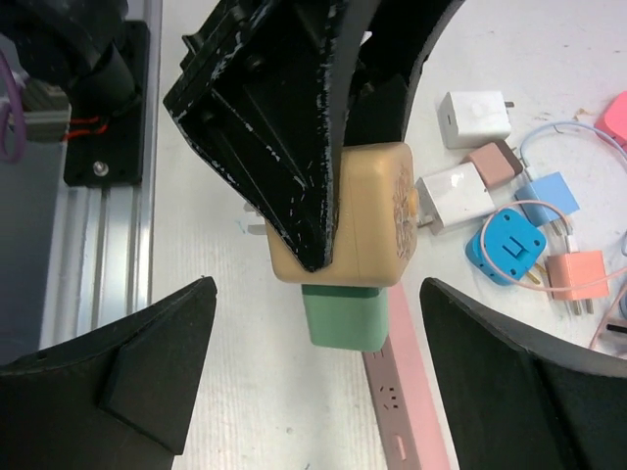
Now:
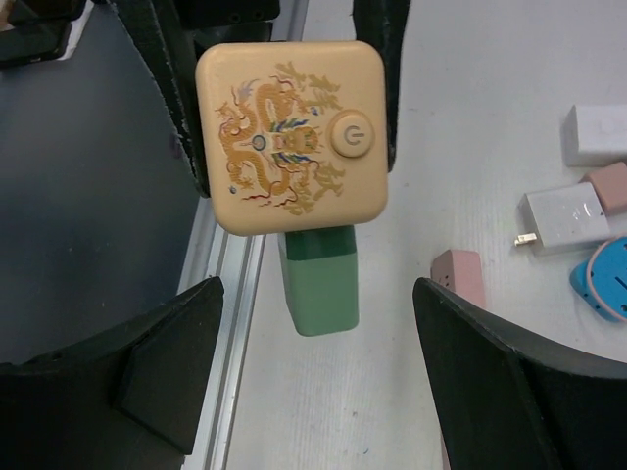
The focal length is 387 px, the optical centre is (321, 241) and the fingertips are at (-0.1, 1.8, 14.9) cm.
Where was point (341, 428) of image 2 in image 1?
[276, 449]
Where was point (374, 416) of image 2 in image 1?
[310, 427]
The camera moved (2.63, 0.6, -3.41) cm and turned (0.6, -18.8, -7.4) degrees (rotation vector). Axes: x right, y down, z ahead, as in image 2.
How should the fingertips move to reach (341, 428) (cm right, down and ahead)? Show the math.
In image 1: (276, 449)
Lens distortion: small
Without the rotation = (276, 449) rotated by (-0.6, 18.8, 7.4) degrees = (377, 456)
Shift in x = 377 − 341 = 36 px
Pixels from centre = 377 − 321 = 56 px
Depth = (focal length × move right − pixels from centre × move ahead) ÷ shift = (387 × 2.63 − 56 × (-3.41)) ÷ 36 = (1017.81 − (-190.96)) ÷ 36 = 1208.77 ÷ 36 = 33.6 cm
Right of the camera ≈ 1.8 cm
Down from the camera ≈ 16.4 cm
Offset = (right, down, depth) − fingertips = (1.8, 16.4, 33.6) − (-0.1, 1.8, 14.9) = (1.9, 14.6, 18.7) cm
Between the fingers? no
